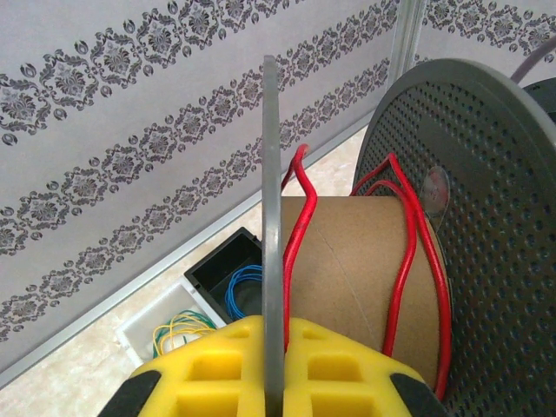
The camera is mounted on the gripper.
> How far does point x=204, y=22 sit from the cardboard core at x=347, y=261?
A) 0.447 m B) 0.280 m C) 0.175 m
A) 0.447 m
> Nearer to camera: point x=204, y=22, or the cardboard core at x=347, y=261?
A) point x=204, y=22 B) the cardboard core at x=347, y=261
B) the cardboard core at x=347, y=261
> how far away is point x=26, y=68 from the camera in this shot
A) 0.356 m B) 0.553 m C) 1.331 m D) 0.858 m
A) 0.356 m
> please estimate depth for point x=499, y=255
A) 0.092 m B) 0.049 m
A) 0.092 m
